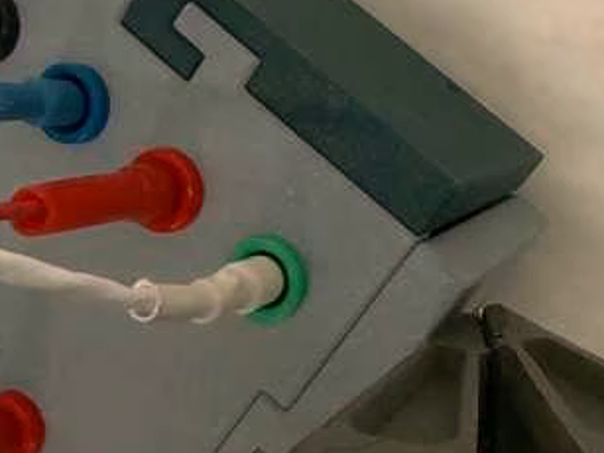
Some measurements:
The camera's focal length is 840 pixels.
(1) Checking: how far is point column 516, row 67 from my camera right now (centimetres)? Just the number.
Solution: 20.5
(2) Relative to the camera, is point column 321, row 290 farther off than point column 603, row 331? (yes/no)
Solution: no
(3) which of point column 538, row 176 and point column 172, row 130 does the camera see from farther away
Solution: point column 538, row 176
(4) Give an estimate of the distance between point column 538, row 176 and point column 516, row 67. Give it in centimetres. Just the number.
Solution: 2.8
